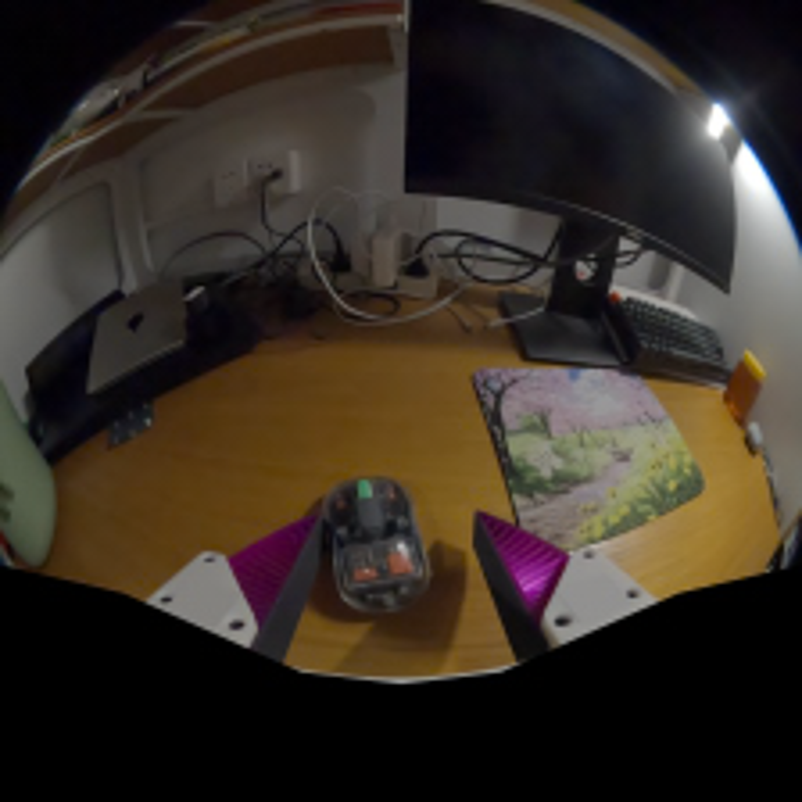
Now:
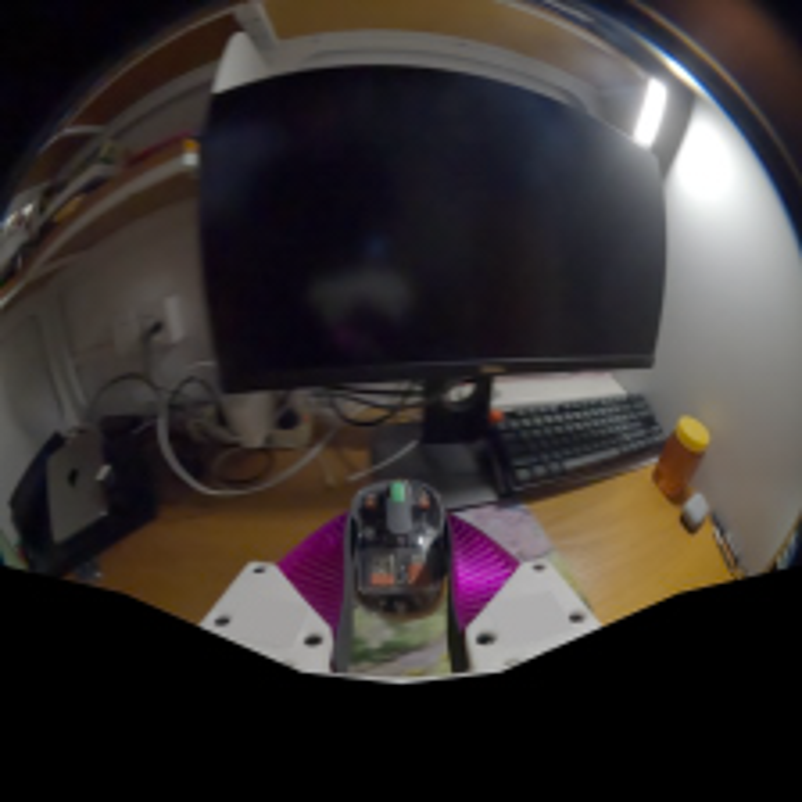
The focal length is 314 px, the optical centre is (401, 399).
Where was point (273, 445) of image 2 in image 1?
[400, 292]
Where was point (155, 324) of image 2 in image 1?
[274, 172]
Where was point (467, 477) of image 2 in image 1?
[592, 343]
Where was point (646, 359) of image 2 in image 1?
[725, 285]
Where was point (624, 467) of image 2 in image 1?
[704, 379]
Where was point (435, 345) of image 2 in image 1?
[600, 201]
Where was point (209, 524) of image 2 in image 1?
[330, 352]
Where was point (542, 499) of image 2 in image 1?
[651, 379]
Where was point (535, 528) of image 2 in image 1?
[651, 397]
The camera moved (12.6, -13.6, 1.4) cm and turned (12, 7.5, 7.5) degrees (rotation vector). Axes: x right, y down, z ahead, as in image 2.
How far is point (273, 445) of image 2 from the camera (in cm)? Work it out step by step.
In image 1: (400, 292)
Lens distortion: too large to triangulate
Depth ≈ 48.3 cm
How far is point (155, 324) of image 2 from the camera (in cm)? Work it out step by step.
In image 1: (274, 172)
Lens distortion: too large to triangulate
Depth ≈ 41.6 cm
